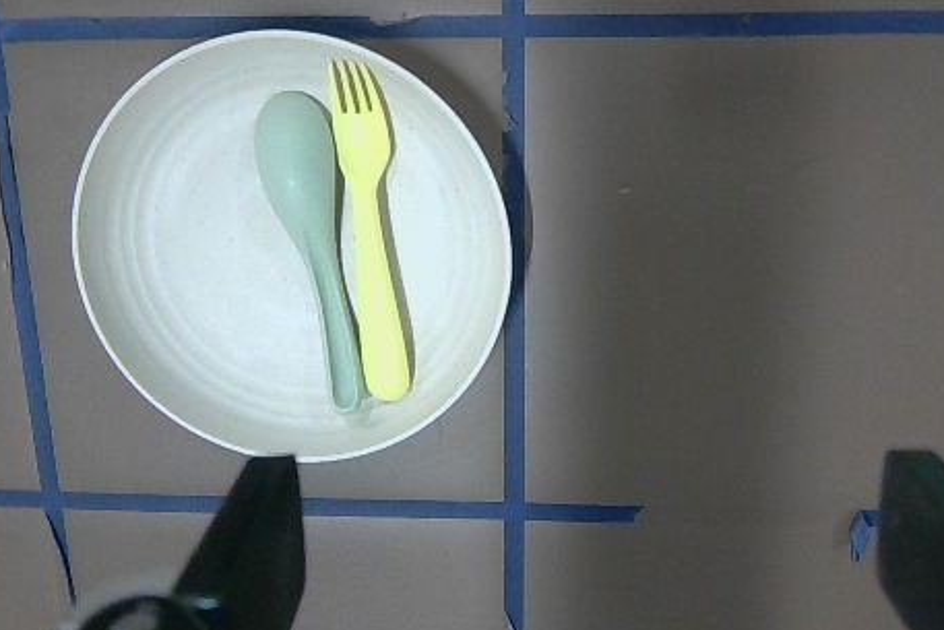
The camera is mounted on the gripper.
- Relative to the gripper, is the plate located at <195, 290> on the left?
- Yes.
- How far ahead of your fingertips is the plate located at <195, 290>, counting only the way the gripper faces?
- 29.3 cm.
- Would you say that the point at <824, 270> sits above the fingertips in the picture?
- Yes.
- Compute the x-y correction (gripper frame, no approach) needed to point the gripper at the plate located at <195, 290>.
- 17.2 cm to the left / 4.5 cm down.
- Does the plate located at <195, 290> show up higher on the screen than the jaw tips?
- Yes.
